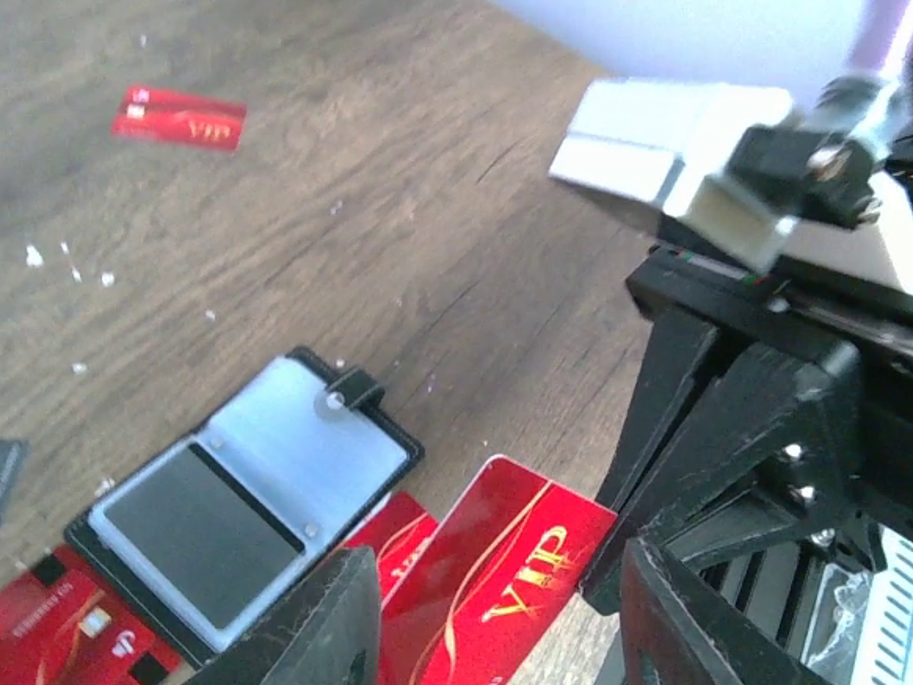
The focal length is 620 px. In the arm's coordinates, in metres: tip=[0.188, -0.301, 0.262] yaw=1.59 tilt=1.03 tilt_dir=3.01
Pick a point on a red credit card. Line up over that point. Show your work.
Red credit card: at (499, 580)
Where the gripper would land: (447, 637)
Gap right in the image ~ 0.011 m
Gap up in the image ~ 0.012 m
Image right, in the arm's axes = (cos(yaw), sin(yaw)) = (cos(1.59), sin(1.59)) = (-0.019, 1.000)
Image up, in the arm's axes = (-sin(yaw), cos(yaw)) = (-1.000, -0.019)
Move = gap right * image right + gap up * image up = 0.011 * (-0.019, 1.000) + 0.012 * (-1.000, -0.019) = (-0.012, 0.011) m
New position = tip + move = (0.188, -0.301) + (-0.012, 0.011) = (0.176, -0.290) m
Length of the move = sqrt((-0.012)**2 + 0.011**2) = 0.016 m
Lined up before the move (within 0.02 m)? 0.016 < 0.02, so yes
